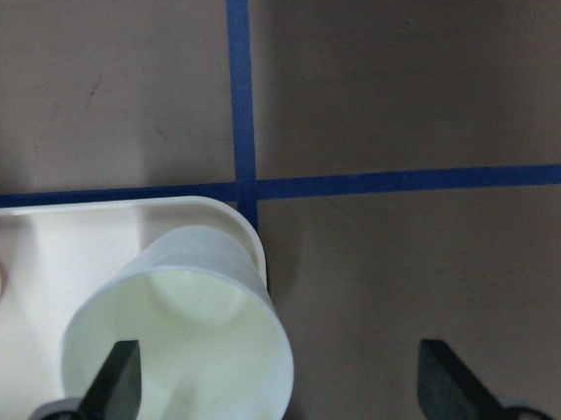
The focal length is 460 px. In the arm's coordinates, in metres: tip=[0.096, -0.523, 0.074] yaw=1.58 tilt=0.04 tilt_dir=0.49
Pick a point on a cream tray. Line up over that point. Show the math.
Cream tray: pixel (29, 242)
Going straight down, the gripper lands at: (271, 277)
Gap right in the image ≈ -0.119 m
Gap up in the image ≈ 0.022 m
Image right, in the arm's axes = (cos(yaw), sin(yaw)) = (cos(1.58), sin(1.58)) = (-0.009, 1.000)
Image up, in the arm's axes = (-sin(yaw), cos(yaw)) = (-1.000, -0.009)
Move = gap right * image right + gap up * image up = -0.119 * (-0.009, 1.000) + 0.022 * (-1.000, -0.009) = (-0.021, -0.119) m
New position = tip + move = (0.096, -0.523) + (-0.021, -0.119) = (0.075, -0.642) m
Distance to move = sqrt((-0.021)^2 + (-0.119)^2) = 0.121 m
Lined up already (within 0.02 m)? 0.121 >= 0.02, so no
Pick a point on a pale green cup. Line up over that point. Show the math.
Pale green cup: pixel (187, 331)
Going straight down, the gripper lands at: (271, 277)
Gap right in the image ≈ -0.043 m
Gap up in the image ≈ -0.027 m
Image right, in the arm's axes = (cos(yaw), sin(yaw)) = (cos(1.58), sin(1.58)) = (-0.009, 1.000)
Image up, in the arm's axes = (-sin(yaw), cos(yaw)) = (-1.000, -0.009)
Move = gap right * image right + gap up * image up = -0.043 * (-0.009, 1.000) + (-0.027) * (-1.000, -0.009) = (0.027, -0.043) m
New position = tip + move = (0.096, -0.523) + (0.027, -0.043) = (0.123, -0.566) m
Distance to move = sqrt(0.027^2 + (-0.043)^2) = 0.051 m
Lined up already (within 0.02 m)? 0.051 >= 0.02, so no
